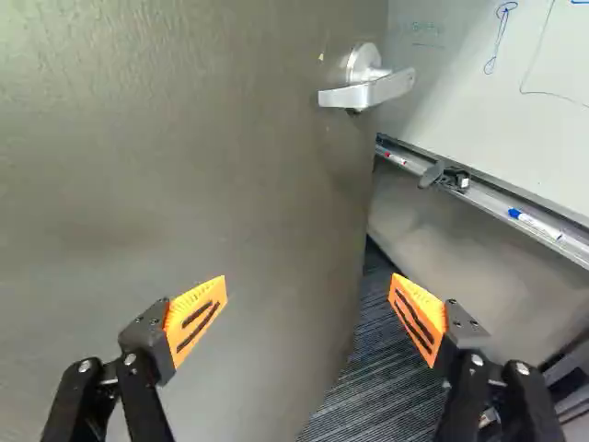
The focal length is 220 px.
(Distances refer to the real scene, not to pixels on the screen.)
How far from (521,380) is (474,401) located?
0.090 ft

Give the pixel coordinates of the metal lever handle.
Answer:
[368, 90]

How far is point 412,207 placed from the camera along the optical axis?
43.69 inches

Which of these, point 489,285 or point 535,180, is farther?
point 489,285

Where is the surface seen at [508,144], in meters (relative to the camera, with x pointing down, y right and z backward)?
(-0.222, 0.533, -0.558)

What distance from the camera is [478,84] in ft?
1.925

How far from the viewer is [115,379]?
3.92 inches

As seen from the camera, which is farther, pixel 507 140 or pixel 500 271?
pixel 500 271

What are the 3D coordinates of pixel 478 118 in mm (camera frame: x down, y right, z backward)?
(-315, 496, -612)

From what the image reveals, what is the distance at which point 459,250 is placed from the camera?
0.902 meters

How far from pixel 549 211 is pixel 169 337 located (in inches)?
30.62

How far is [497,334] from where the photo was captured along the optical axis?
0.823 metres

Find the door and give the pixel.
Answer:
(183, 183)

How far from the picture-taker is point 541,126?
18.98 inches

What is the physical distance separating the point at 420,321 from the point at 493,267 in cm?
90.0

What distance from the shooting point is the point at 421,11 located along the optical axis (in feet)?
2.233

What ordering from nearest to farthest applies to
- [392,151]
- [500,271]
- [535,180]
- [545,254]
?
[535,180]
[545,254]
[500,271]
[392,151]

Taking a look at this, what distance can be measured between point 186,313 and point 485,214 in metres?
0.962

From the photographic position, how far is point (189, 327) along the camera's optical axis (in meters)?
0.137
